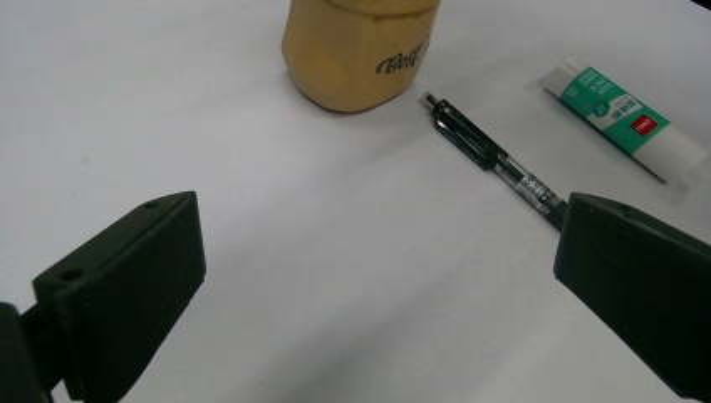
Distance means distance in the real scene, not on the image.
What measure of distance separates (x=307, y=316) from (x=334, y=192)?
0.202 feet

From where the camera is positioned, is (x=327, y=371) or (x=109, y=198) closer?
(x=327, y=371)

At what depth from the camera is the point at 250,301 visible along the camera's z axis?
5.65 inches

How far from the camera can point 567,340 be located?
15.5cm

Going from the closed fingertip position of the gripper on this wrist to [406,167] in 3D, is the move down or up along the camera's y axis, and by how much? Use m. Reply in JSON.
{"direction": "up", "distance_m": 0.026}

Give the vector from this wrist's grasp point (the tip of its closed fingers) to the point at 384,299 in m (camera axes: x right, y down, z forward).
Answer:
(0.003, 0.033, 0.039)

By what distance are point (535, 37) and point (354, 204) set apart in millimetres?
228

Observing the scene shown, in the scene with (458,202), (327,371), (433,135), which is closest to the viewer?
(327,371)

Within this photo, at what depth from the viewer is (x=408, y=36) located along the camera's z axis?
7.08 inches

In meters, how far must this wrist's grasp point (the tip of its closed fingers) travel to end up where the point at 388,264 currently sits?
0.053

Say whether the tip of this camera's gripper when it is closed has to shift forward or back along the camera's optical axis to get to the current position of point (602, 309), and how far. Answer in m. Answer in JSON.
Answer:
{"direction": "back", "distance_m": 0.031}

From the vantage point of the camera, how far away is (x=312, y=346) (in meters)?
0.138

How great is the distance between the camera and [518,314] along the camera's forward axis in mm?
158

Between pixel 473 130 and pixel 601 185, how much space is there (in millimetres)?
82

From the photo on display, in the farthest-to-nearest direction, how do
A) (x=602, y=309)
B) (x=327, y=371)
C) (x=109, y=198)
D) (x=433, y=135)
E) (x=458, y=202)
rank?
(x=433, y=135) > (x=458, y=202) > (x=109, y=198) > (x=327, y=371) > (x=602, y=309)

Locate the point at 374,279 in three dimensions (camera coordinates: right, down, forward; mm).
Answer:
(8, 33, 157)

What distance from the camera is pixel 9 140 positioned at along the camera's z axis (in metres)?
0.167

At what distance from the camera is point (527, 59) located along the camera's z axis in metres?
0.272

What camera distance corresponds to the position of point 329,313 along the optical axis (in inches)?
5.74

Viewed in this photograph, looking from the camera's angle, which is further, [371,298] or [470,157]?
[470,157]

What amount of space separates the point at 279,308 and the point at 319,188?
6.1cm

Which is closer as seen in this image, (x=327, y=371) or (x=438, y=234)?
(x=327, y=371)

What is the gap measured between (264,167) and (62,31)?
15.6cm

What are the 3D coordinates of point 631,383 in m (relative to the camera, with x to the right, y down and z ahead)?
(0.113, 0.075, 0.148)

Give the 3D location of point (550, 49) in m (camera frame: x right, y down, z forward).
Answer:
(0.154, -0.120, 0.285)

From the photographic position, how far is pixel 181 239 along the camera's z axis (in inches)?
3.16

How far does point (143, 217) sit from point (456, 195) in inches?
5.88
